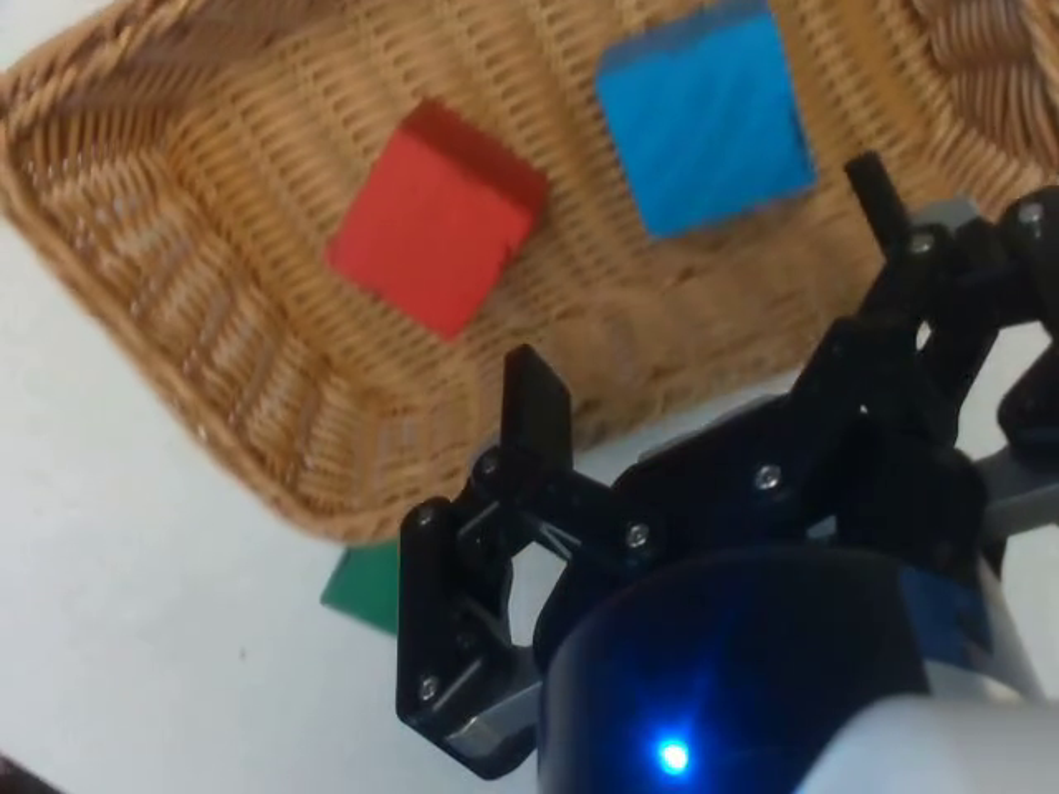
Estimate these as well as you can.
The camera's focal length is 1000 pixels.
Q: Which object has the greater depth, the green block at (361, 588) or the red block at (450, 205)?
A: The green block
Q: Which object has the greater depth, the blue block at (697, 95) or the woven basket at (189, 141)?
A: The woven basket
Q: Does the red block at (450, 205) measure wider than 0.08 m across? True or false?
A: False
